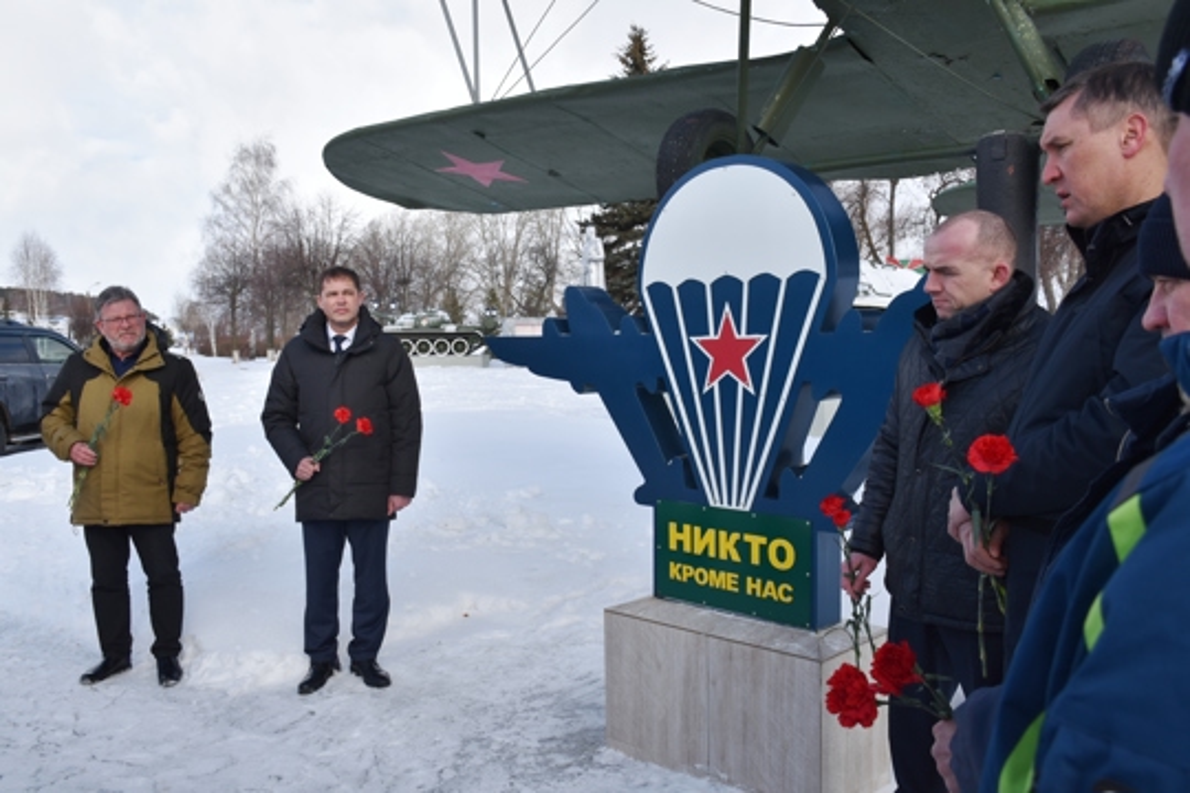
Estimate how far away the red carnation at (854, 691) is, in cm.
169.2
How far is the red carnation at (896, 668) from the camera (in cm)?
173.0
